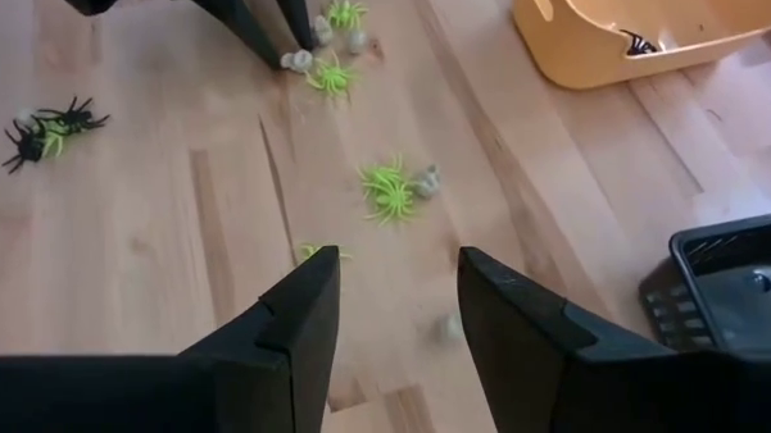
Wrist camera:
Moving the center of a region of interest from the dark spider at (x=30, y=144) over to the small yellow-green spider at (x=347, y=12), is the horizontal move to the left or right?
Right.

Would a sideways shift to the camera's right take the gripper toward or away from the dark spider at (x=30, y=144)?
Away from.

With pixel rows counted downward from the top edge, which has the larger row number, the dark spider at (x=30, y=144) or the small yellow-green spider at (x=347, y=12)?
The dark spider.

